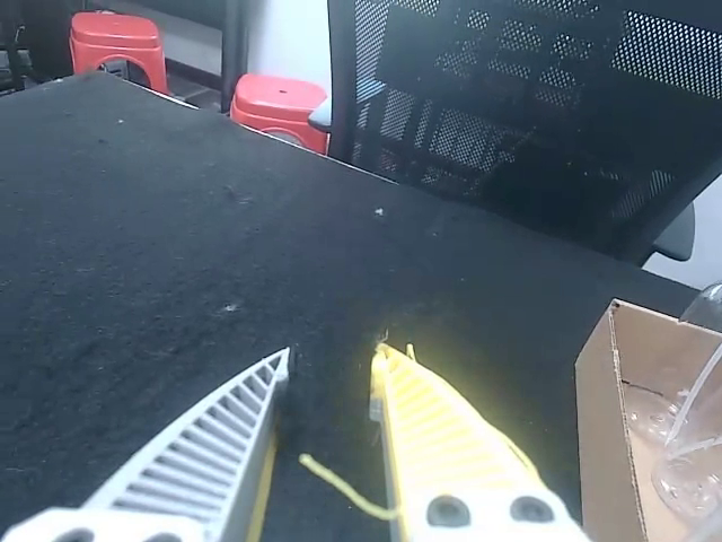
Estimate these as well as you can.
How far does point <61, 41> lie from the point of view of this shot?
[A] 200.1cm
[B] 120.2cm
A
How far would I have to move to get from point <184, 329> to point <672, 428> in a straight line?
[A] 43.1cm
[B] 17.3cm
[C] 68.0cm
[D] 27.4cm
D
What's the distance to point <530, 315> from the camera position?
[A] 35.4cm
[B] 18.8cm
A
